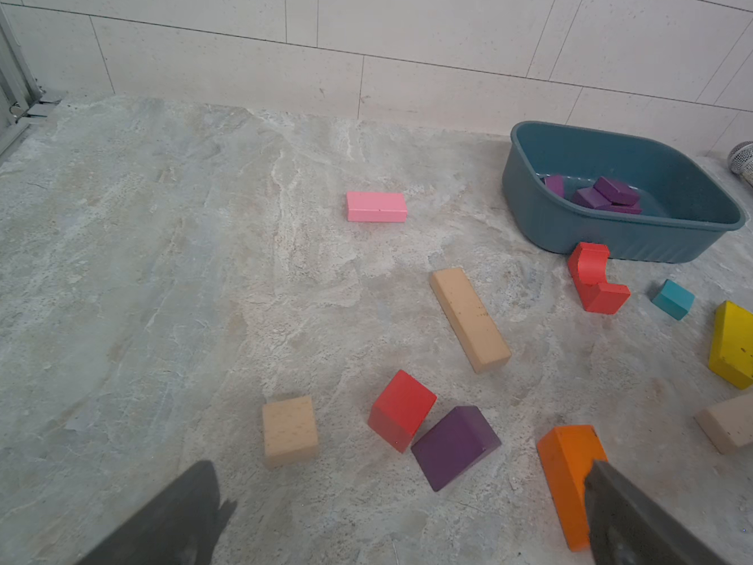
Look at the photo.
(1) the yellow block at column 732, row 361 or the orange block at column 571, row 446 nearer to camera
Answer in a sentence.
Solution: Of the orange block at column 571, row 446 and the yellow block at column 732, row 361, the one nearer the lens is the orange block.
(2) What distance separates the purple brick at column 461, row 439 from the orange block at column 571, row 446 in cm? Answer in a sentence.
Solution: A straight line from the purple brick at column 461, row 439 to the orange block at column 571, row 446 would be 7.2 centimetres long.
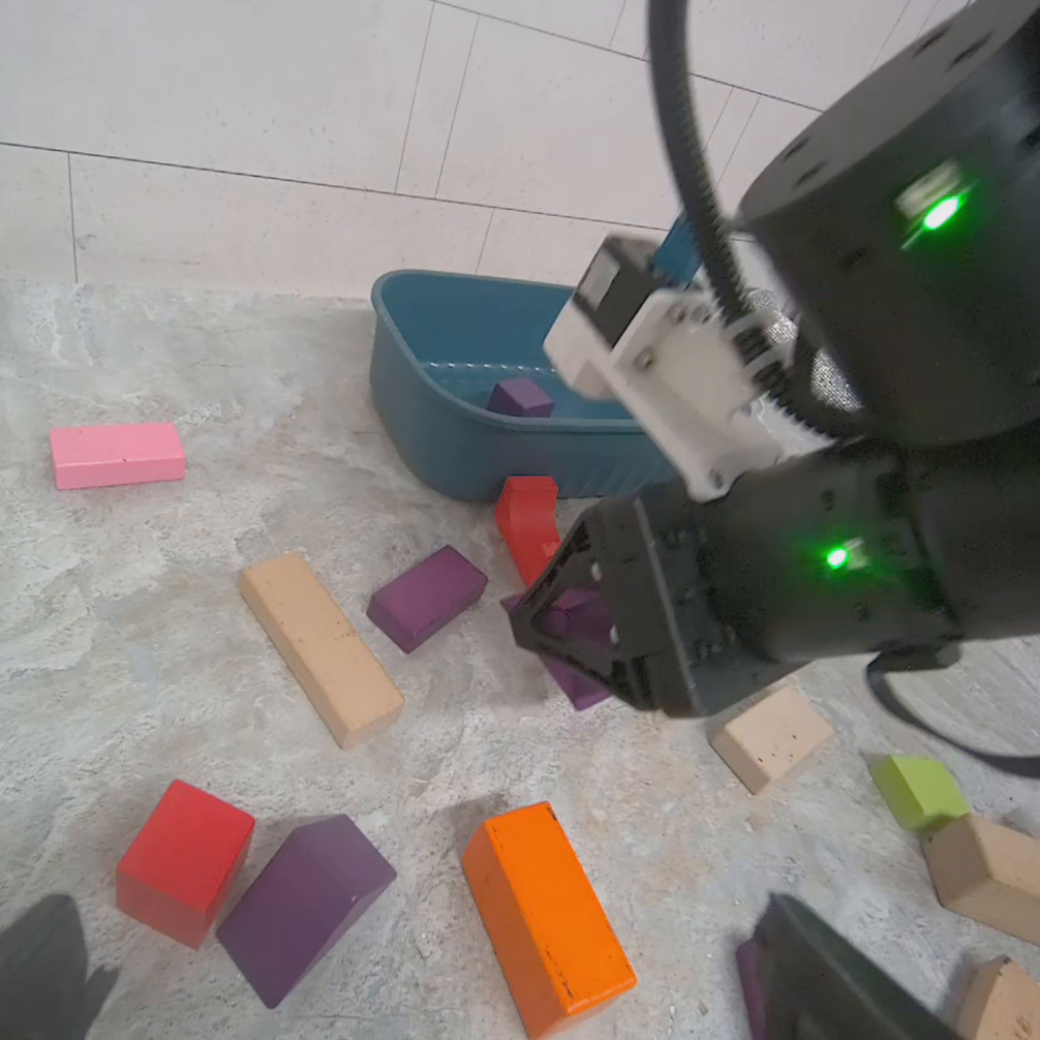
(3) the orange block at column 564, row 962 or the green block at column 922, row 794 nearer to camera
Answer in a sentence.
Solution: Of the green block at column 922, row 794 and the orange block at column 564, row 962, the one nearer the lens is the orange block.
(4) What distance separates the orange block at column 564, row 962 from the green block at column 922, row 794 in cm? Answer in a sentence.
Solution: A straight line from the orange block at column 564, row 962 to the green block at column 922, row 794 would be 21.1 centimetres long.
